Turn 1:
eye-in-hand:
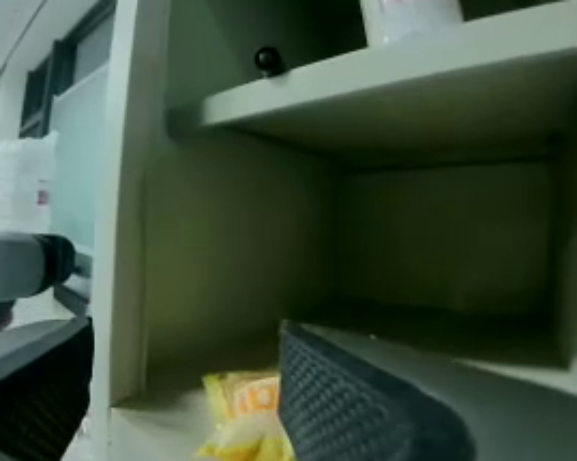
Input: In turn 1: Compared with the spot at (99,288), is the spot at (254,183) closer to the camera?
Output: No.
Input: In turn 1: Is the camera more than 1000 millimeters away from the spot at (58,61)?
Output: Yes.
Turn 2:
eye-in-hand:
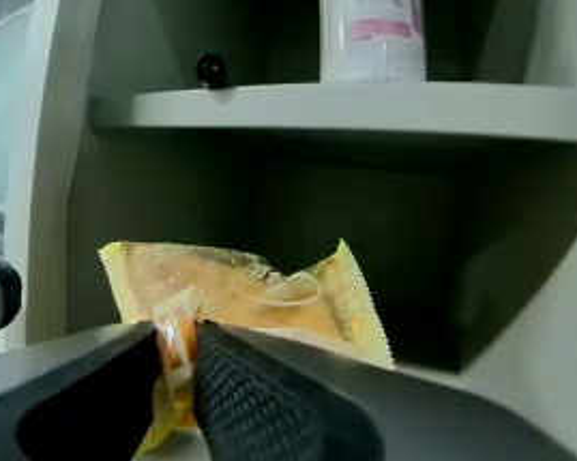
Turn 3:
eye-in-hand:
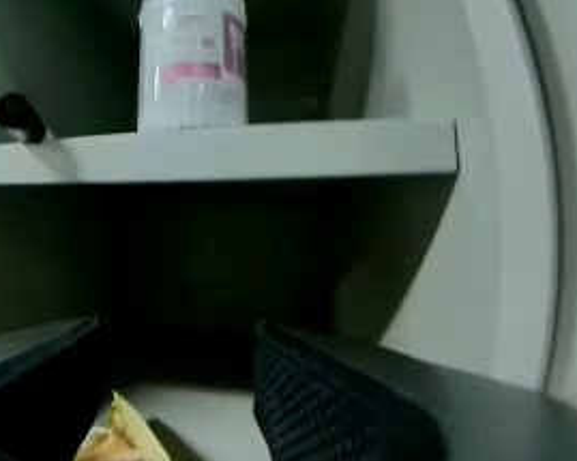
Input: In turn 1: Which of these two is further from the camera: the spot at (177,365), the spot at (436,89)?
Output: The spot at (177,365) sits farther back.
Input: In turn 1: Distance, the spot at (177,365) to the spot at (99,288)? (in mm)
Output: 107 millimeters
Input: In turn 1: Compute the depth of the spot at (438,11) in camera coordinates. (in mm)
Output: Estimated at 136 millimeters.
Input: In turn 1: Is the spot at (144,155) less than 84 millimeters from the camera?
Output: No.
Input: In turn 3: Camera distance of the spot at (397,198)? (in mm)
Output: Somewhere near 202 millimeters.
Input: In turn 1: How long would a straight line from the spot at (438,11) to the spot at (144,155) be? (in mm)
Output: About 180 millimeters, straight-line.
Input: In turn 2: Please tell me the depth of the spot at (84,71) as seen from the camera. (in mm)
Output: I'd say 139 millimeters.
